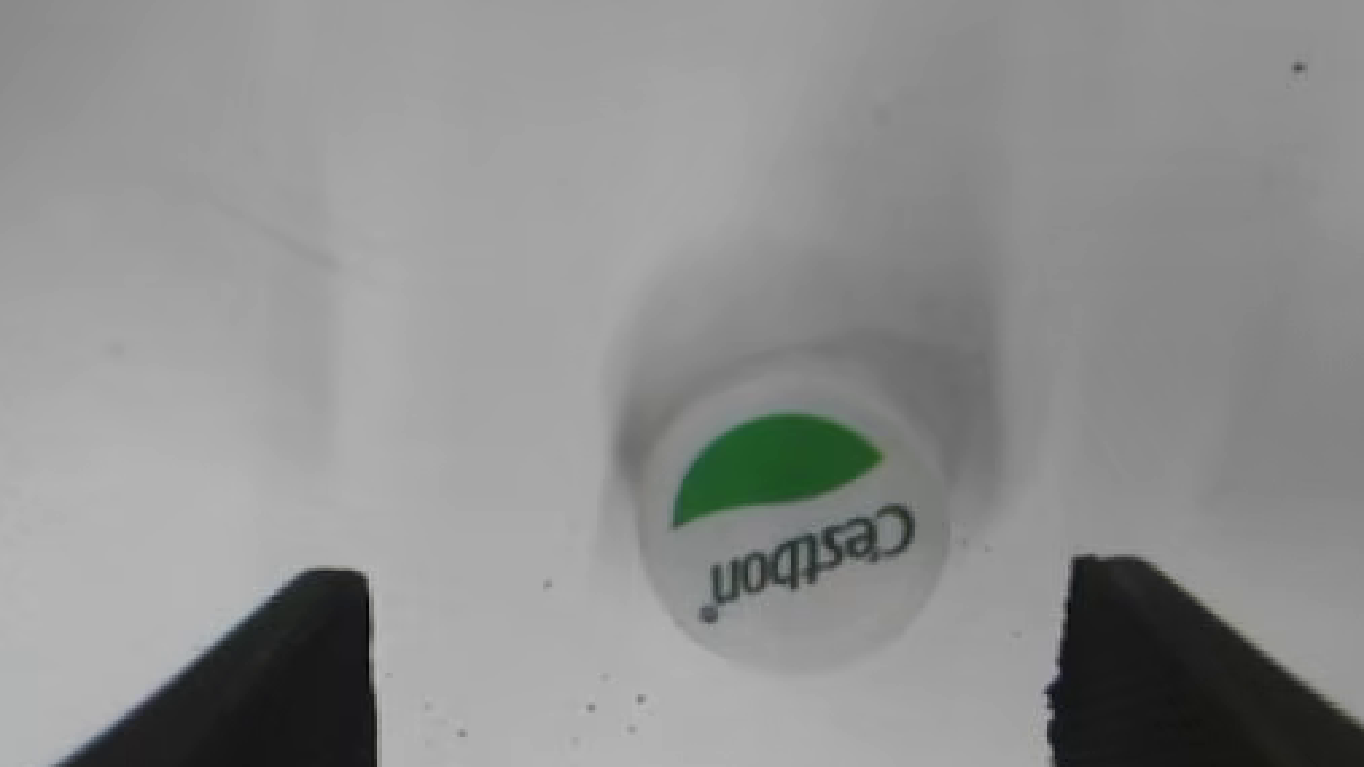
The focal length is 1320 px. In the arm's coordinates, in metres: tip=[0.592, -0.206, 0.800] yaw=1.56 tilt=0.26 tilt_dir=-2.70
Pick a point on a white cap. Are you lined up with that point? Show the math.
White cap: at (794, 518)
Spot straight below the gripper: (727, 635)
Error right in the image ≈ 0.007 m
Error up in the image ≈ 0.012 m
Image right, in the arm's axes = (cos(yaw), sin(yaw)) = (cos(1.56), sin(1.56)) = (0.011, 1.000)
Image up, in the arm's axes = (-sin(yaw), cos(yaw)) = (-1.000, 0.011)
Move = error right × image right + error up × image up = 0.007 × (0.011, 1.000) + 0.012 × (-1.000, 0.011) = (-0.012, 0.007) m
Target = tip + move = (0.592, -0.206) + (-0.012, 0.007) = (0.580, -0.199) m
Distance to move = √((-0.012)² + 0.007²) = 0.014 m
Lined up (within 0.02 m)? 0.014 < 0.02, so yes
